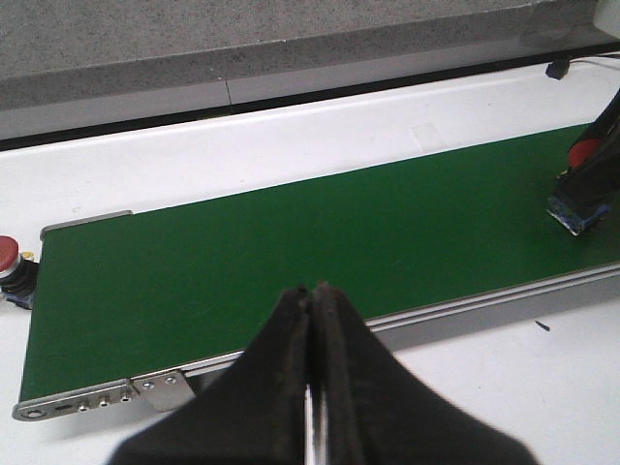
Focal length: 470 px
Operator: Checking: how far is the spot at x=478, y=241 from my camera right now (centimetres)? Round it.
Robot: 38 centimetres
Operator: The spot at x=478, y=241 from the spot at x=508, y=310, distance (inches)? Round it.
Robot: 3 inches
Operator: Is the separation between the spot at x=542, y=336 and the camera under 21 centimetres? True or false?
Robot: false
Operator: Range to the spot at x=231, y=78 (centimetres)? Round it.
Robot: 56 centimetres
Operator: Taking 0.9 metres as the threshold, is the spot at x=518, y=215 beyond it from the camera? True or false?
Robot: false
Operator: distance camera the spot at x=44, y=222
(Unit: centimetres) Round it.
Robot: 51 centimetres
